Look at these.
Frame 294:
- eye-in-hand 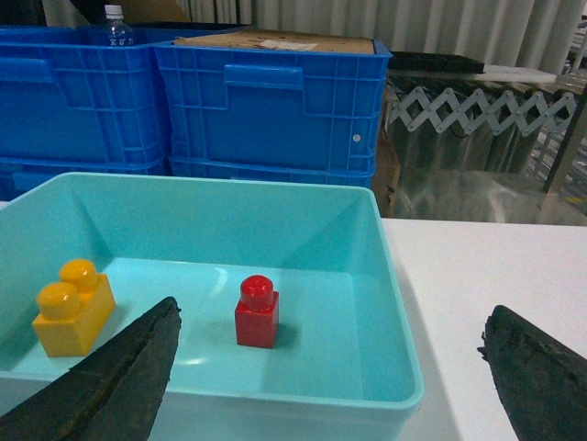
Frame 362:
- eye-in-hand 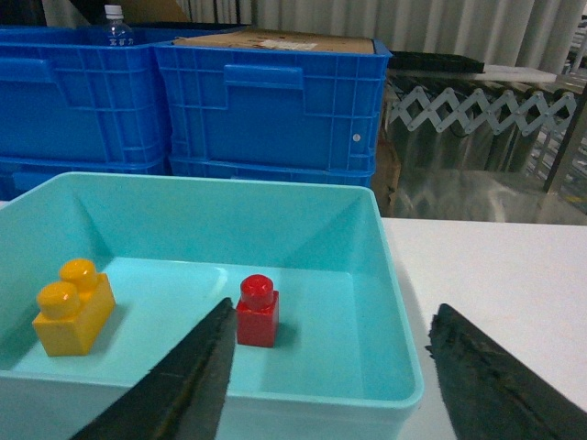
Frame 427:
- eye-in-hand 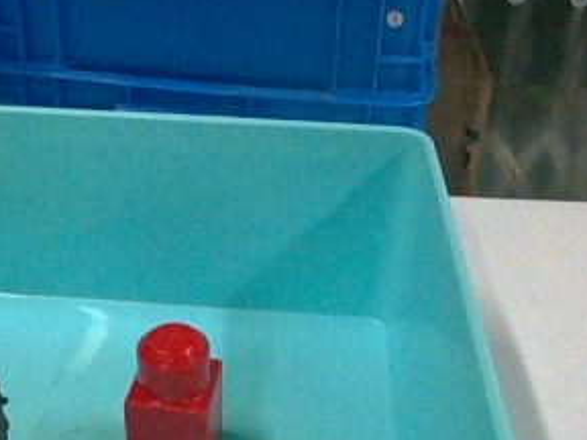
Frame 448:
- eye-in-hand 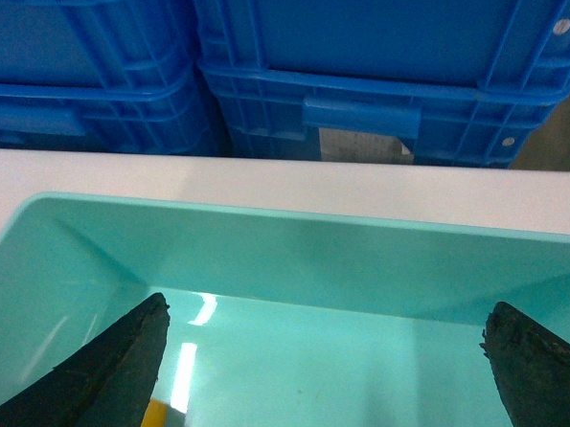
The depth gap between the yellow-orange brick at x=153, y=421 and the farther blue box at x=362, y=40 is 90 mm.
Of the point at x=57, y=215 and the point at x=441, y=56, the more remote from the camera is the point at x=441, y=56.
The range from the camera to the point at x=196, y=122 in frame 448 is 397 mm.
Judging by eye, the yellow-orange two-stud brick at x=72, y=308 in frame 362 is 274 mm from the camera.
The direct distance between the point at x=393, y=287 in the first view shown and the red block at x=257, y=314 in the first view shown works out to 114 mm.
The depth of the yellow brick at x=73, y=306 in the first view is 275 mm.
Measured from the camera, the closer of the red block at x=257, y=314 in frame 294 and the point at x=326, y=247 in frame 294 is the red block at x=257, y=314 in frame 294.
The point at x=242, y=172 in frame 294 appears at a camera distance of 551 mm.
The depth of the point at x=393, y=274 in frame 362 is 235 mm.
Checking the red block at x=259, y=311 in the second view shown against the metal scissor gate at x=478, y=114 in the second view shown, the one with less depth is the red block.
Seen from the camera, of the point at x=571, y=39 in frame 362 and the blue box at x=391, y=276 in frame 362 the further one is the point at x=571, y=39 in frame 362.
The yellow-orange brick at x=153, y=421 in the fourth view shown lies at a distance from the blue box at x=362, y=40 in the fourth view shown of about 308 mm.
